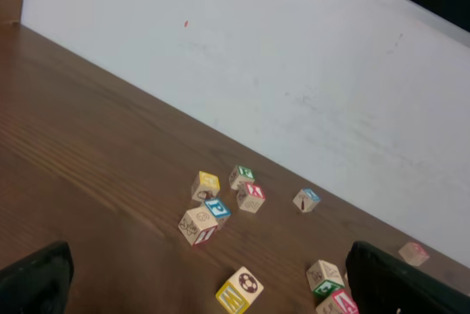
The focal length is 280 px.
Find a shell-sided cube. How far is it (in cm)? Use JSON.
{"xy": [251, 196], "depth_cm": 41.6}
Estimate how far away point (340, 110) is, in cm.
55.6
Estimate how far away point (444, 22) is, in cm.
46.4
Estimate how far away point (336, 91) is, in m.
0.543
